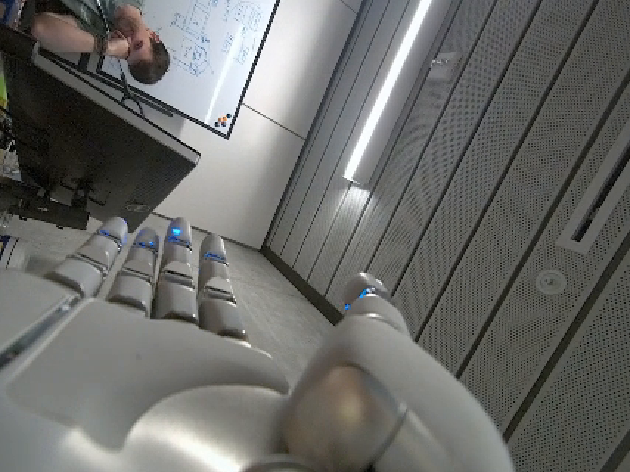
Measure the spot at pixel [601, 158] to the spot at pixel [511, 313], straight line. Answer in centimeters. 51.1
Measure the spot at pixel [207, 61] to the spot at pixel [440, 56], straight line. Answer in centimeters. 120.8
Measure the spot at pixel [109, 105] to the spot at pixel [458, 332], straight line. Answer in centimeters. 133.7
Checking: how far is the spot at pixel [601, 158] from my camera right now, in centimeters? 122.1
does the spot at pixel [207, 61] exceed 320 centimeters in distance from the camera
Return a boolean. False
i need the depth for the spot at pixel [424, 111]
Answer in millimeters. 1785
